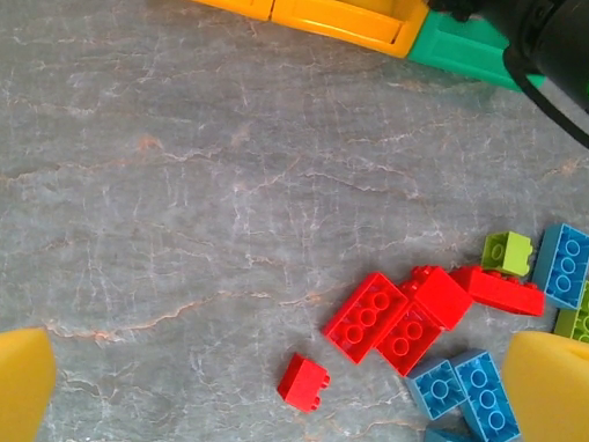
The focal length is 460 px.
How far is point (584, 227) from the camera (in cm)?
41.0
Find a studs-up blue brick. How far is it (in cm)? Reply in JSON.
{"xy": [564, 255], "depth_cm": 38.1}
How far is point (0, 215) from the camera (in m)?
0.337
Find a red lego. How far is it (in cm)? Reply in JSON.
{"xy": [304, 378], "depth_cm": 31.5}
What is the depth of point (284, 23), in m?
0.376
